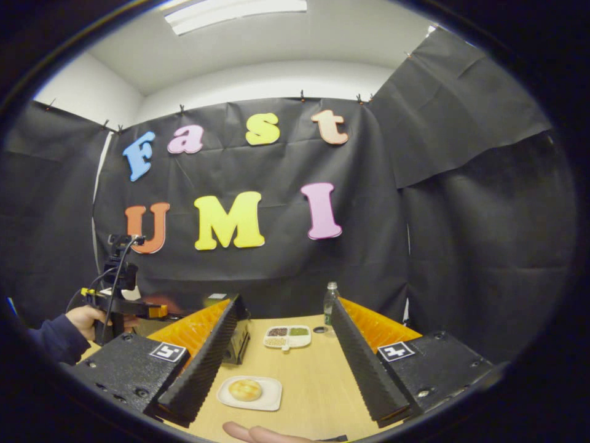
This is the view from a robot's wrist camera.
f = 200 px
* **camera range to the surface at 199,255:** 89.0 cm
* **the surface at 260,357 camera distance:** 45.5 cm
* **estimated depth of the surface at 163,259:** 86.2 cm
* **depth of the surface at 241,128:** 102.1 cm
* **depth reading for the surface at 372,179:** 100.5 cm
